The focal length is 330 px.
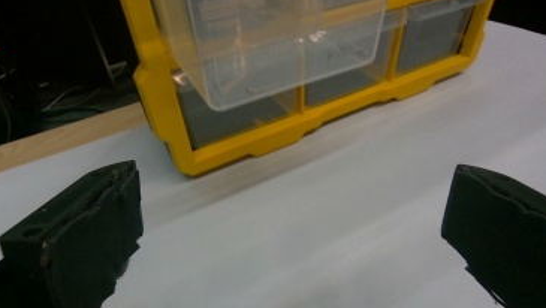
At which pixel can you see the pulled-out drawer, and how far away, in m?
(274, 36), 0.182 m

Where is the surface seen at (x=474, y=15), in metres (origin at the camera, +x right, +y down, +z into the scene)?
(0.236, -0.162, 0.392)

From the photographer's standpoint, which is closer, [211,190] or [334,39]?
[334,39]

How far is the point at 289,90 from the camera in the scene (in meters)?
0.315

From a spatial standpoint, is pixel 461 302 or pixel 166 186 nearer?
pixel 461 302

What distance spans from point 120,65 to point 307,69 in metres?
1.611

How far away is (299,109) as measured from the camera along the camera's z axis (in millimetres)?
332

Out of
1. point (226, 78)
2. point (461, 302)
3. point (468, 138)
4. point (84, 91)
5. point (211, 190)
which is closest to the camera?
point (226, 78)

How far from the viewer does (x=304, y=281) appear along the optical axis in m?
0.225

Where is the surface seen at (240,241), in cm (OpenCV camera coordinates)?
(-2.6, 6.8, 25.1)

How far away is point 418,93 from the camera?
1.310 feet

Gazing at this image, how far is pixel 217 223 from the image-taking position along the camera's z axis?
10.45 inches

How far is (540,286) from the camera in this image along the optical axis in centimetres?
6.2

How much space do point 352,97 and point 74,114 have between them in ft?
4.906

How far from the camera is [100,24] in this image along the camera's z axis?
140.6cm

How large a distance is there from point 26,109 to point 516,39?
5.304ft

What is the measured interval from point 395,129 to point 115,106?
143.2 cm

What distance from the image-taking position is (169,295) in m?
0.219
